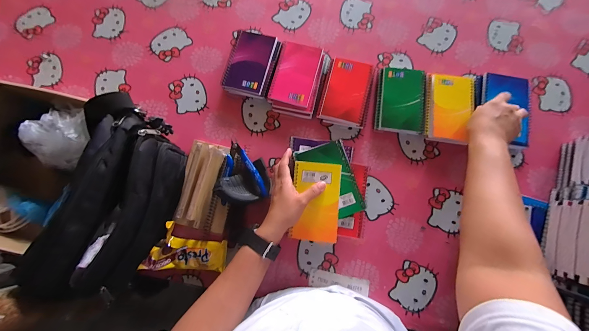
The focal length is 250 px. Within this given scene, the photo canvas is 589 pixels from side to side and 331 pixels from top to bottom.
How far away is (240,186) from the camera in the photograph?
462 millimetres

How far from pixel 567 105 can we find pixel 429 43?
300 millimetres

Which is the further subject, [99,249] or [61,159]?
[61,159]

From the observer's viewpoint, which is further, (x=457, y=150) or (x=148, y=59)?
(x=148, y=59)

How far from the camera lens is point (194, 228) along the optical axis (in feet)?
1.53

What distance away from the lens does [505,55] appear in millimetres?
538

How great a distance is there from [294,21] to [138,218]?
0.49 metres

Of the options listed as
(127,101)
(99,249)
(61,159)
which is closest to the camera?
(99,249)

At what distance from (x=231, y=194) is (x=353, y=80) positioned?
1.075 ft

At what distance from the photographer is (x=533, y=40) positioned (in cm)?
54.5

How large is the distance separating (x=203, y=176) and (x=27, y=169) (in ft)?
1.20

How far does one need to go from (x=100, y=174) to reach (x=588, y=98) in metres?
0.88

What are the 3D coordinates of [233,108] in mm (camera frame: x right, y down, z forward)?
(-126, -117, 521)

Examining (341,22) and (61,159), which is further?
(341,22)

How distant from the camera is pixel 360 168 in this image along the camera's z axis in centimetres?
46.3

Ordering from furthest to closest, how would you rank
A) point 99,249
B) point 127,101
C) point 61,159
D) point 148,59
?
point 148,59, point 61,159, point 127,101, point 99,249

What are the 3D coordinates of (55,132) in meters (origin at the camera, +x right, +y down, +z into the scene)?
(-0.414, -0.058, 0.439)

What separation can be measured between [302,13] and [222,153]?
1.179 feet

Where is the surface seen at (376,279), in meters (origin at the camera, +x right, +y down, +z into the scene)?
(0.147, 0.205, 0.457)

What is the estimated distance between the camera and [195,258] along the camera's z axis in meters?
0.45

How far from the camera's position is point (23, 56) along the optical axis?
53.9cm

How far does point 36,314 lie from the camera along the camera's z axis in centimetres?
33.2

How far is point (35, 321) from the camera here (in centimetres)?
33.6
